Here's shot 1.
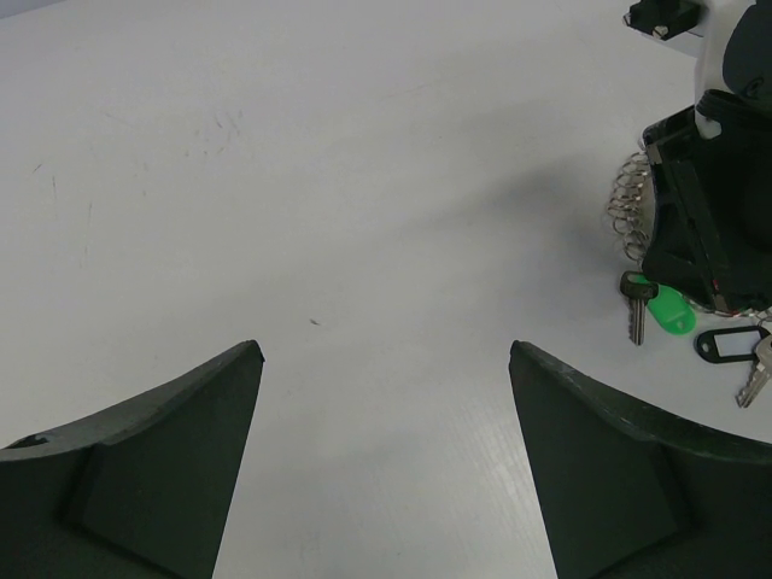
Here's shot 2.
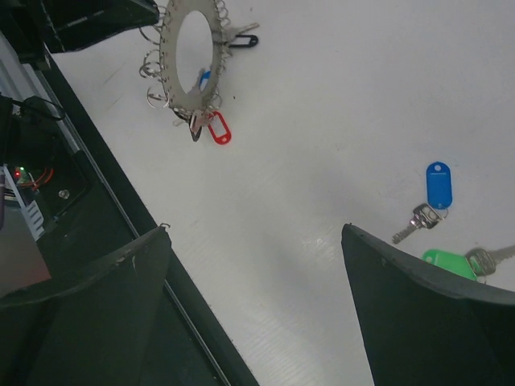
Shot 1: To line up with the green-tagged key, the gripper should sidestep right.
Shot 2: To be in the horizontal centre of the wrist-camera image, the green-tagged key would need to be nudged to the left.
